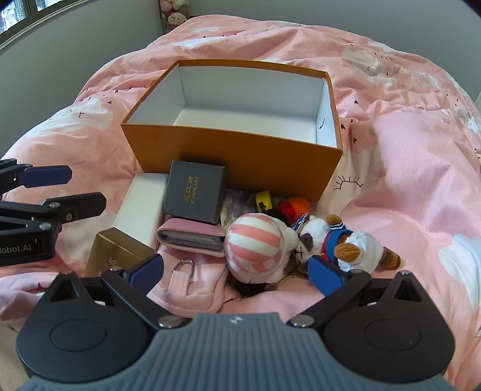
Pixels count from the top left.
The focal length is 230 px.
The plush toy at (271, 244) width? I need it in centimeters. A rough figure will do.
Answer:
7 cm.
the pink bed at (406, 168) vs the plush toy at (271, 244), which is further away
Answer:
The pink bed.
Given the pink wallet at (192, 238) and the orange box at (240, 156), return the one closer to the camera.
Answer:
The pink wallet.
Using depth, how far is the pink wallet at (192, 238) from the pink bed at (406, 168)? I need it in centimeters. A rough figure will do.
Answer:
29 cm.
